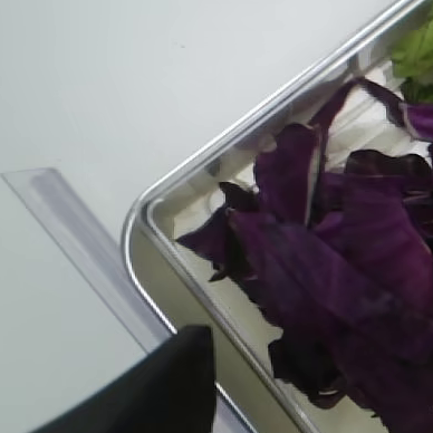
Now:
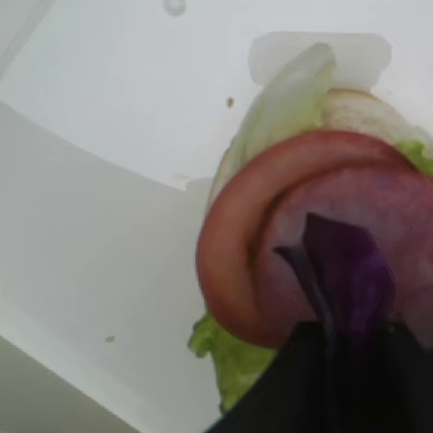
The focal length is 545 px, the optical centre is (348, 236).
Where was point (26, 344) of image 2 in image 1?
out of view
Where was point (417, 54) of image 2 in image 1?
out of view
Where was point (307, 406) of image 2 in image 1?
on the gripper
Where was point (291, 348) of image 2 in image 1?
on the gripper
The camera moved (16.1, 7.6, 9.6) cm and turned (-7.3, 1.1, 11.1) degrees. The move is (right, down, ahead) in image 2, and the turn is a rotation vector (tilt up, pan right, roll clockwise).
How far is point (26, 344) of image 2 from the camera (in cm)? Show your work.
In image 1: out of view, so can't triangulate
Depth by eye ≈ 17.8 cm
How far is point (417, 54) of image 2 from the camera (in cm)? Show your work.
In image 1: out of view, so can't triangulate
Depth by eye ≈ 15.5 cm
